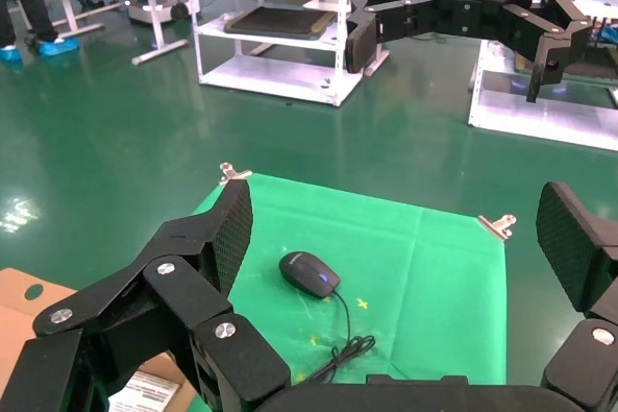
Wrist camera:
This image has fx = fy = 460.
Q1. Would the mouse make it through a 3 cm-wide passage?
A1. nope

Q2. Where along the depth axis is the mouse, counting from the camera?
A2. Around 70.7 cm.

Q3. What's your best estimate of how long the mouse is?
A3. I'd put the mouse at 9.9 cm.

